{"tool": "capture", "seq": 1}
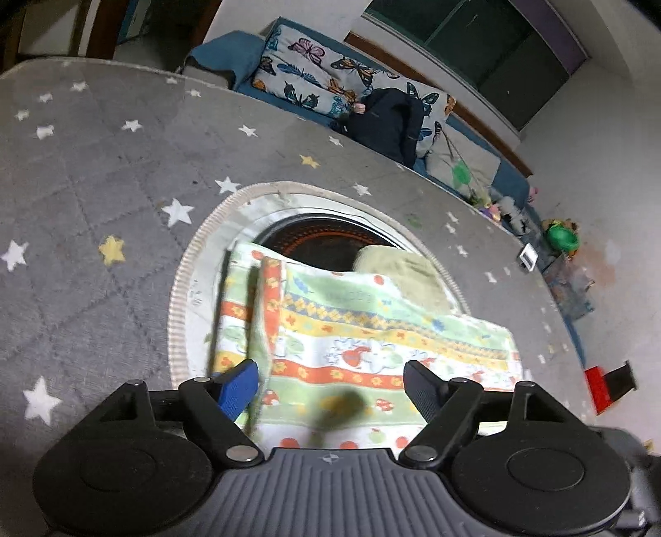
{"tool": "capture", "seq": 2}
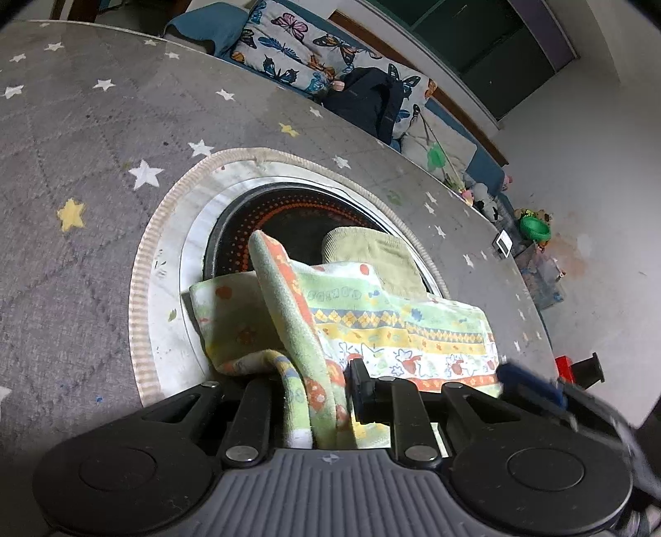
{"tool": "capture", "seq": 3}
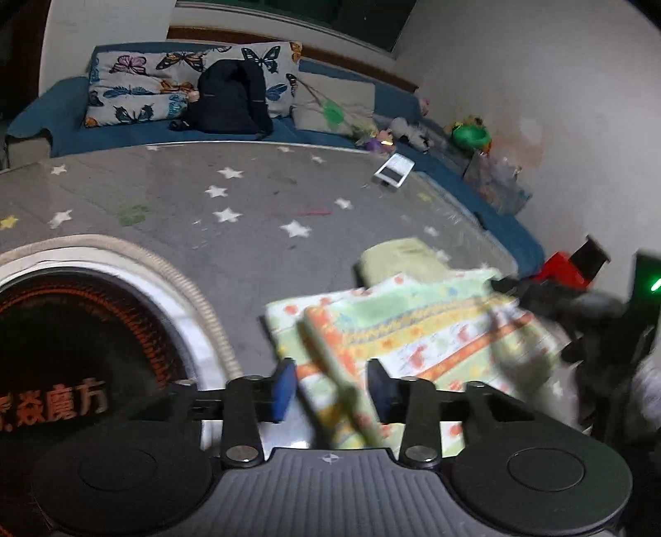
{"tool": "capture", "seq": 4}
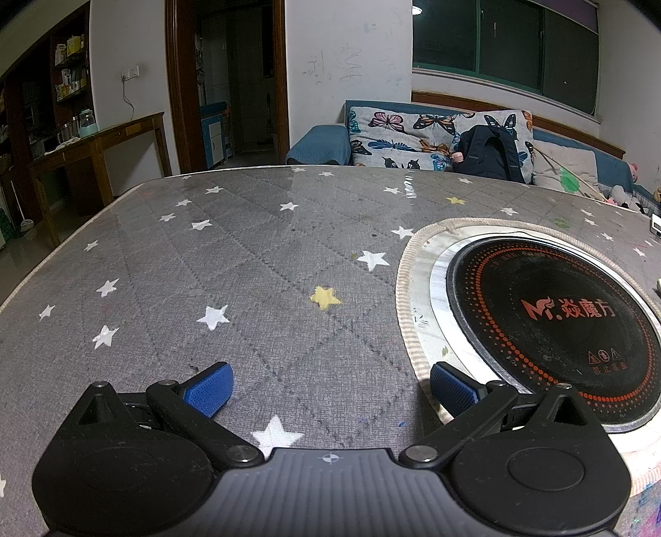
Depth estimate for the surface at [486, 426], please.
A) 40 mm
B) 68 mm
B
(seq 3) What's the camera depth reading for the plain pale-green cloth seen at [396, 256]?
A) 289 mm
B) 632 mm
A
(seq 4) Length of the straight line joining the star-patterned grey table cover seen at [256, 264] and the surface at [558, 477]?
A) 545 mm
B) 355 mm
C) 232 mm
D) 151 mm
C
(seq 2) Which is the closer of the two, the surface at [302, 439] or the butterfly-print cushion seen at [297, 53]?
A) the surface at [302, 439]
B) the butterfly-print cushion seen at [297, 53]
A
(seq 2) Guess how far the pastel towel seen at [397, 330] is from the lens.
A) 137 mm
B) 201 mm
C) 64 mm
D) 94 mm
B
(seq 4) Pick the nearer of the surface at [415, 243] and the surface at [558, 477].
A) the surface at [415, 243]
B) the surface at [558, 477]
B
